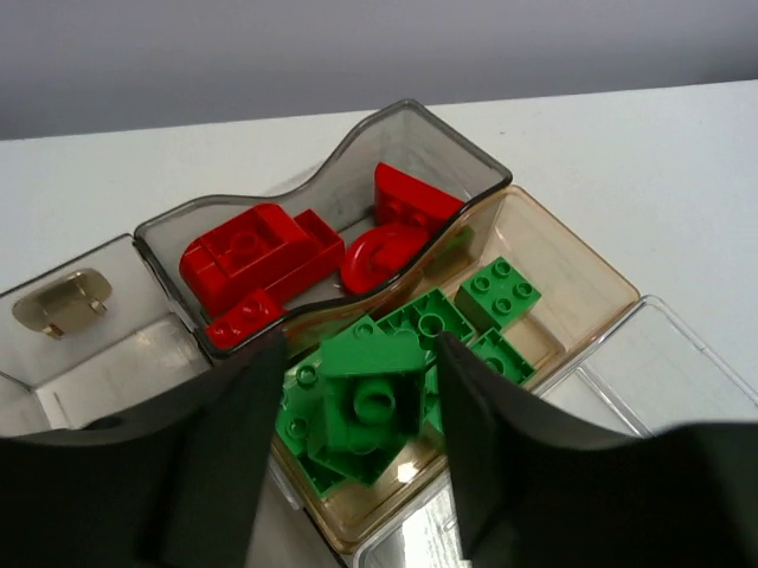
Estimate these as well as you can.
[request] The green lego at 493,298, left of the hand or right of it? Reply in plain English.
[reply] The green lego at 493,298? right.
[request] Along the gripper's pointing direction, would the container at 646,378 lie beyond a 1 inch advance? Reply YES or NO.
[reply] YES
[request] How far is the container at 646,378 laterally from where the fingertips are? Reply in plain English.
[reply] Looks like 6.0 inches right.
